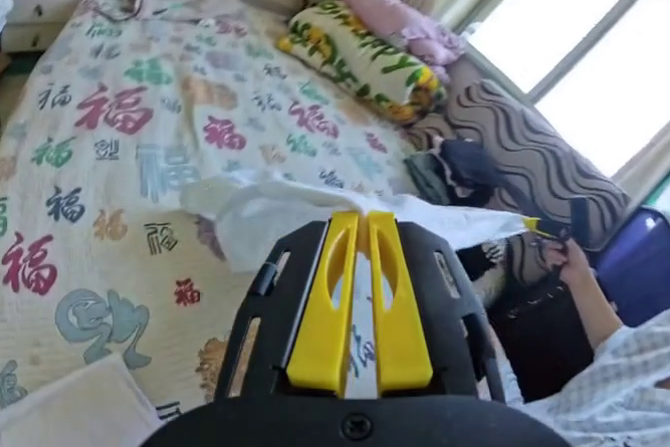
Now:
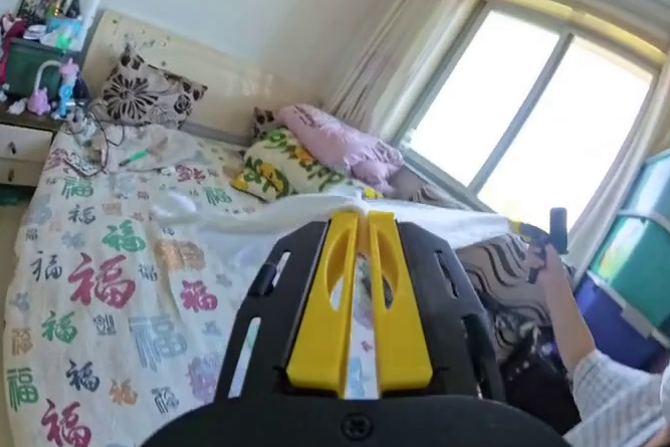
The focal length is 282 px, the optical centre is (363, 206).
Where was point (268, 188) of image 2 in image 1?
[314, 52]
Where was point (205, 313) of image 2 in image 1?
[229, 152]
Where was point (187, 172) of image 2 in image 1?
[227, 27]
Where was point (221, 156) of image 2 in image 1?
[265, 20]
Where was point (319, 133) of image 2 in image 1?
[377, 3]
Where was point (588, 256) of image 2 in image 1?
[646, 187]
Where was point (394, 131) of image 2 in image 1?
[458, 18]
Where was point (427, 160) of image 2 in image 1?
[487, 59]
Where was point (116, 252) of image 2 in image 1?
[137, 84]
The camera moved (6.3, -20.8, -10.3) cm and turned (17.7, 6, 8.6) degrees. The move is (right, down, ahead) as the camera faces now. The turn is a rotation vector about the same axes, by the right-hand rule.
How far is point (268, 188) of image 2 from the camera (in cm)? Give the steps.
Match in image 1: (314, 52)
Lens distortion: too large to triangulate
Depth ≈ 159.9 cm
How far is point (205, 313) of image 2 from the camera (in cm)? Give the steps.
Match in image 1: (229, 152)
Lens distortion: too large to triangulate
Depth ≈ 75.2 cm
